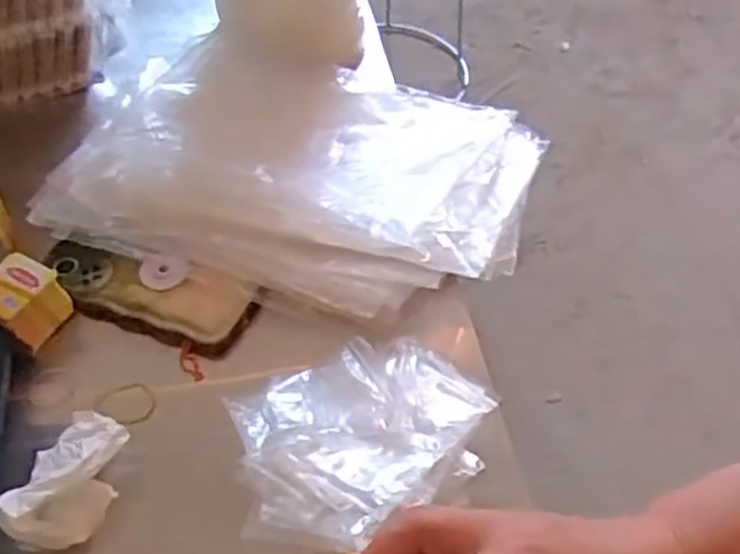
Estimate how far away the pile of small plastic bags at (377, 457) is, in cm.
47.1
